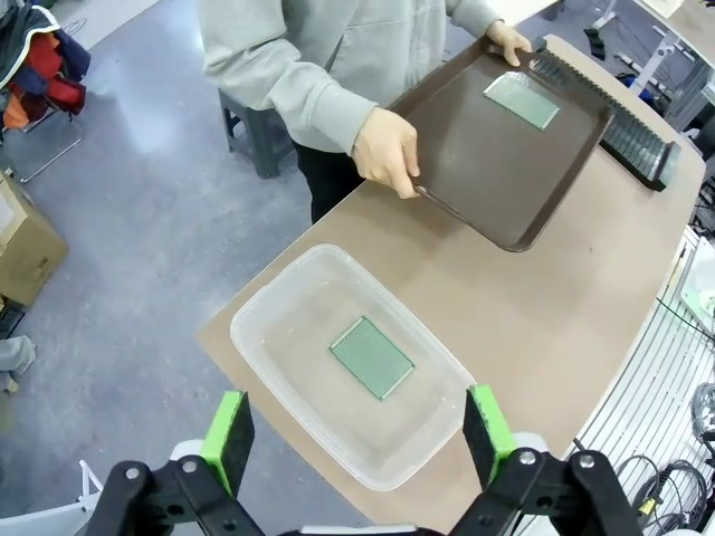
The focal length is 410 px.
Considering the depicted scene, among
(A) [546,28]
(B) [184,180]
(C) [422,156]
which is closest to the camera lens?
(C) [422,156]

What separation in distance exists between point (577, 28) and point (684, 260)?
8.068ft

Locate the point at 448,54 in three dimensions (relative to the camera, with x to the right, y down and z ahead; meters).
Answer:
(0.509, -1.240, 2.036)

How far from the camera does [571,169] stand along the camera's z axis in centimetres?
54.3

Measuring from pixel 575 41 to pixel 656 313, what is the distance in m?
2.44

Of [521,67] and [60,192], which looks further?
[60,192]

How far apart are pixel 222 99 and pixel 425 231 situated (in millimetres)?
1154

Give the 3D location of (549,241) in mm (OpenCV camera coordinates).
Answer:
(357, -55, 702)

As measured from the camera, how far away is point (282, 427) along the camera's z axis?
0.59 metres

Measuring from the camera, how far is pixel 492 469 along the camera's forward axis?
0.344 feet

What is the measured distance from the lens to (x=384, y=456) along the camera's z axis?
0.57m

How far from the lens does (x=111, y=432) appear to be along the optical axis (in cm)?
134.3

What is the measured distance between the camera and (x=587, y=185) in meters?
0.75

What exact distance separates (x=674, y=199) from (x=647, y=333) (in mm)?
332

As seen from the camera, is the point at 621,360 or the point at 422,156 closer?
the point at 422,156

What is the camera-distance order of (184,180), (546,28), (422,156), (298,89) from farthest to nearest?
(546,28) → (184,180) → (422,156) → (298,89)

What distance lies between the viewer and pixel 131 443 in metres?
1.34

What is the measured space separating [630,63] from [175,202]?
3.11 metres

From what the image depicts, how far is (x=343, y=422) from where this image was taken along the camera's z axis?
0.59 meters

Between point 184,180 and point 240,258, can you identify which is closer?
point 240,258

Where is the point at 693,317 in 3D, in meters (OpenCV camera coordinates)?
(0.877, 0.122, 0.793)

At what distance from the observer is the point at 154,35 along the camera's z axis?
2.15 m

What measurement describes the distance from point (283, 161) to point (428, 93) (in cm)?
129.0
